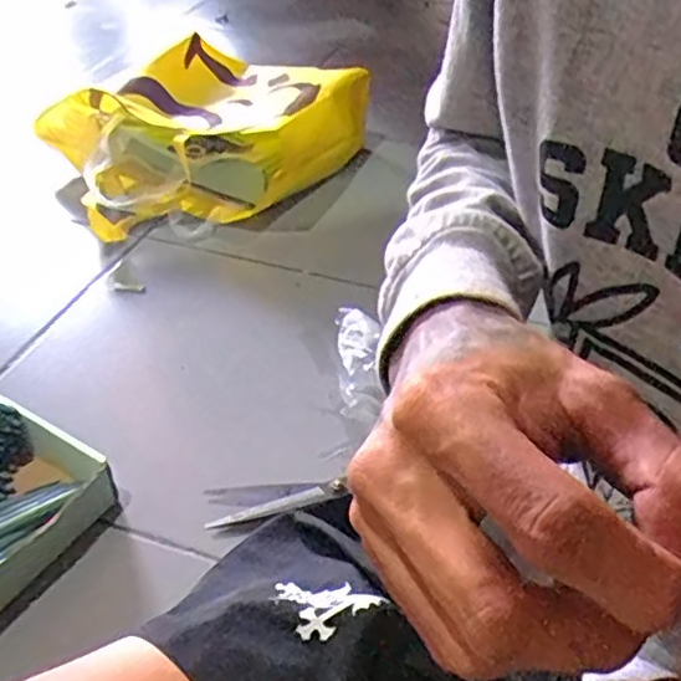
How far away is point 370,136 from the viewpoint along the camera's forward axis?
1085mm

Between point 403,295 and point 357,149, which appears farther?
point 357,149

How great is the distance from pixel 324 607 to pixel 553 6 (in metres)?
0.296

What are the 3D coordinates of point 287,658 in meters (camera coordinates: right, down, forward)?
(-0.026, 0.158, 0.360)

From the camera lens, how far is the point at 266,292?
88.7cm

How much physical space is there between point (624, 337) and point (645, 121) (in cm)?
8.9

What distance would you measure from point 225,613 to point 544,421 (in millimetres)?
241

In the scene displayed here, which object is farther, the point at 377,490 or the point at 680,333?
the point at 680,333

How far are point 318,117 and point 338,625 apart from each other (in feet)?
2.349

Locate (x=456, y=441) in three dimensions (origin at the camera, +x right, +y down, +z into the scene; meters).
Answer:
(0.029, 0.025, 0.178)

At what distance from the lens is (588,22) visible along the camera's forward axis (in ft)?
0.801

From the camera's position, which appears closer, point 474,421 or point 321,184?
point 474,421

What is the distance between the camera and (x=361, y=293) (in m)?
0.939

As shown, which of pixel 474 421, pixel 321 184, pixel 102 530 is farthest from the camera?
pixel 321 184

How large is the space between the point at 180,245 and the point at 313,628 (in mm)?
601

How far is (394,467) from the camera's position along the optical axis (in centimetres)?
19.6

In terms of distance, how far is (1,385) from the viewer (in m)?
0.728

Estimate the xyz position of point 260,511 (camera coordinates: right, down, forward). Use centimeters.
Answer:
(-6.7, 14.2, 60.1)

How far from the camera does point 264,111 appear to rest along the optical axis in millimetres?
1023

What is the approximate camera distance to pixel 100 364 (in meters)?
0.781

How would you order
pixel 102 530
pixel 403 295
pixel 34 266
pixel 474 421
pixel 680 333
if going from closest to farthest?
pixel 474 421 < pixel 680 333 < pixel 403 295 < pixel 102 530 < pixel 34 266

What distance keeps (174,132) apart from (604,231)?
2.325 feet

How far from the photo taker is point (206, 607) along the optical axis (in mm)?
388
